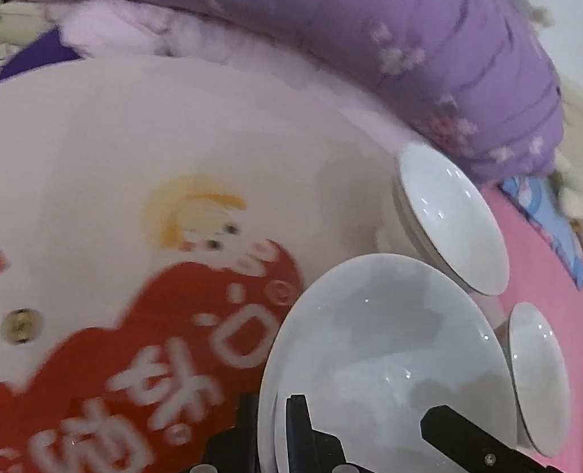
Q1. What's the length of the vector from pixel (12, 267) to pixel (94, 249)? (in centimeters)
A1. I get 4.9 centimeters.

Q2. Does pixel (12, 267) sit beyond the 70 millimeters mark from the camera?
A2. yes

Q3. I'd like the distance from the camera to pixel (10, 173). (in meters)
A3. It's about 0.167 meters away.

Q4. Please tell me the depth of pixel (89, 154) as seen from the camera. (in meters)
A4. Maybe 0.200 meters.

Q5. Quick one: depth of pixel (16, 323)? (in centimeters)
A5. Looks like 13.3 centimeters.

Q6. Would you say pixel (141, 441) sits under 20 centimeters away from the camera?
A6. yes

